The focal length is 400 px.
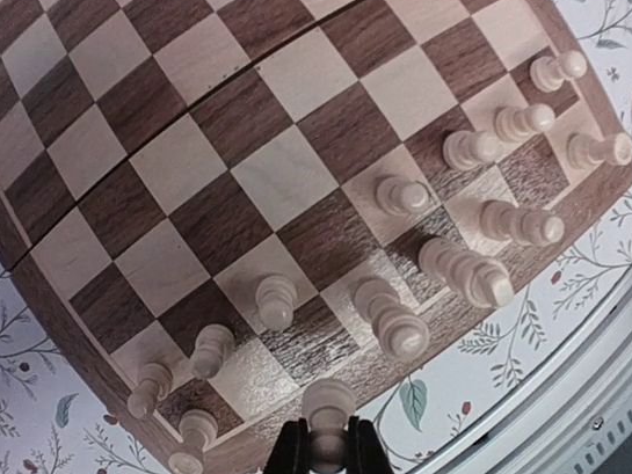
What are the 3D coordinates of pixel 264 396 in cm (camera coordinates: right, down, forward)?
(-2.2, 6.8, 15.9)

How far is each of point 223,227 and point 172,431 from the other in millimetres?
98

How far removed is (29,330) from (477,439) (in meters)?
0.261

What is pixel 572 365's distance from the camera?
0.196 meters

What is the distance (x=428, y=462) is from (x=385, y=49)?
0.215 meters

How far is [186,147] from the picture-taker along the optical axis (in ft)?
0.472

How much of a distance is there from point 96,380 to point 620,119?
31.3 centimetres

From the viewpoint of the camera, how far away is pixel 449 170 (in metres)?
0.152

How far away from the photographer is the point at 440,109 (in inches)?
5.86

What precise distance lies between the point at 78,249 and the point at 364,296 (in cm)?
12.0

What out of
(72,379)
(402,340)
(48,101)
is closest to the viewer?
(402,340)

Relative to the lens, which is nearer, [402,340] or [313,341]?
[402,340]

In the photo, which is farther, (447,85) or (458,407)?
(458,407)

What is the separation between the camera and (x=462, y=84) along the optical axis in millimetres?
148

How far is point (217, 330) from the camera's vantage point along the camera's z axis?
0.497 feet

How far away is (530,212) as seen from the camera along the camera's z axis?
0.125m

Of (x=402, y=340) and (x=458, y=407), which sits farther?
(x=458, y=407)

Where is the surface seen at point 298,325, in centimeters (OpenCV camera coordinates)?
(-0.7, 3.5, 15.6)

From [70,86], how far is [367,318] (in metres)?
0.157

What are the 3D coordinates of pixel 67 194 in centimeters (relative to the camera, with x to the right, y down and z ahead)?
(-10.4, -1.8, 14.3)

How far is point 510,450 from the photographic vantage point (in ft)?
0.655

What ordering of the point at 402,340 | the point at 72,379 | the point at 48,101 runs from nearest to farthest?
the point at 402,340, the point at 48,101, the point at 72,379

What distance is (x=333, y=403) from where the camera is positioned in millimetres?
98
